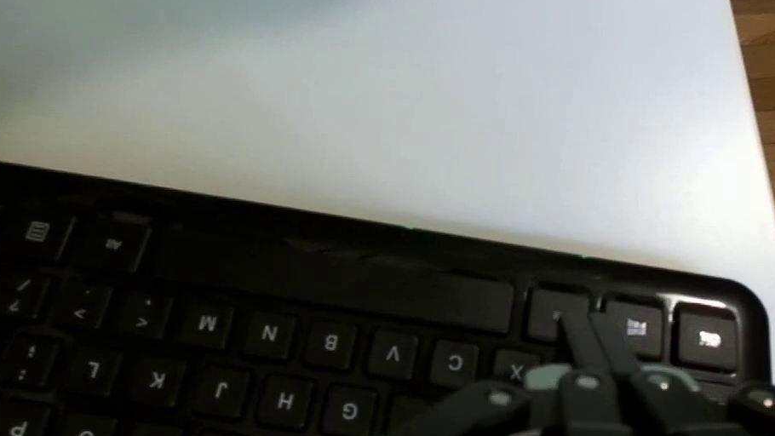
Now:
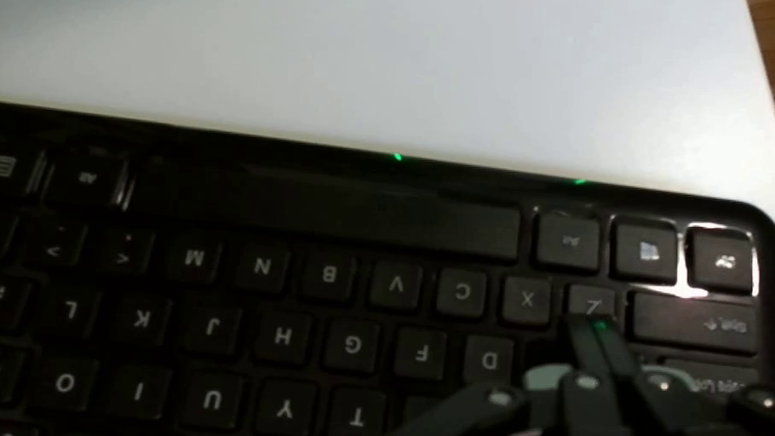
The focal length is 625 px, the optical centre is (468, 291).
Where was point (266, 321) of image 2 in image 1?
[271, 386]
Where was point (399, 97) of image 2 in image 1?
[406, 166]
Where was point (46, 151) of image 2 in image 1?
[77, 217]
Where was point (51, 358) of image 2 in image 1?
[73, 415]
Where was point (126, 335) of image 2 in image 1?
[142, 395]
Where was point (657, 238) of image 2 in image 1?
[644, 314]
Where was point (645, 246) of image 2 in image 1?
[631, 323]
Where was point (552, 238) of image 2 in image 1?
[543, 313]
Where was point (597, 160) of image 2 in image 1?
[592, 232]
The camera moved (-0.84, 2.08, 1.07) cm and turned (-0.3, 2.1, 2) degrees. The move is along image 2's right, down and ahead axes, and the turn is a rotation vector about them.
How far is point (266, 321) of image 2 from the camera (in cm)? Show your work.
In image 1: (271, 386)
Lens distortion: small
Without the rotation = (271, 386) rotated by (0.3, -2.1, -2) degrees = (249, 391)
Shift in y = 391 − 321 = 70 px
Pixels from centre = 391 − 291 = 100 px
Depth = (focal length × move down − pixels from centre × move ahead) ÷ shift = (625 × 2.08 − 100 × 1.07) ÷ 70 = (1300 − 107) ÷ 70 = 1193 ÷ 70 = 17.0 cm
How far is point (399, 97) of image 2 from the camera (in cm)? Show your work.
In image 1: (406, 166)
Lens distortion: small
Without the rotation = (406, 166) rotated by (0.3, -2.1, -2) degrees = (378, 165)
Shift in y = 165 − 97 = 68 px
Pixels from centre = 165 − 291 = -126 px
Depth = (focal length × move down − pixels from centre × move ahead) ÷ shift = (625 × 2.08 − (-126) × 1.07) ÷ 68 = (1300 − (-134.82)) ÷ 68 = 1434.82 ÷ 68 = 21.1 cm
